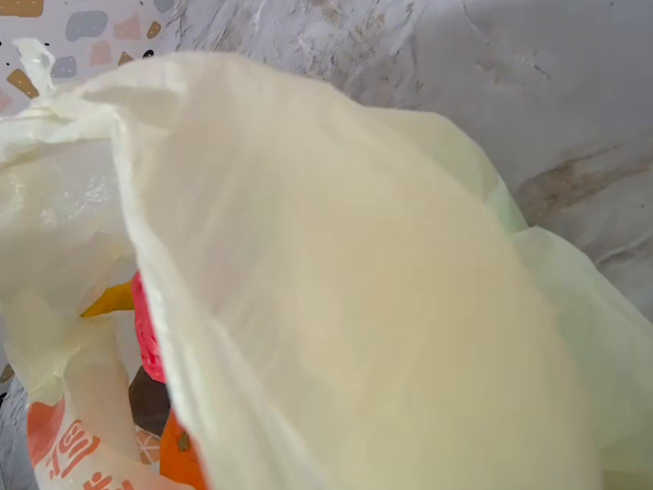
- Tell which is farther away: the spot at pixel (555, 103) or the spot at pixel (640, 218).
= spot at pixel (555, 103)
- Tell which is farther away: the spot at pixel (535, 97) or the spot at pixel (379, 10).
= spot at pixel (379, 10)
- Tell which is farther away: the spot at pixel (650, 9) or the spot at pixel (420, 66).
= spot at pixel (420, 66)
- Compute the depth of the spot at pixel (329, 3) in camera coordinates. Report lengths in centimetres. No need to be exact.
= 40
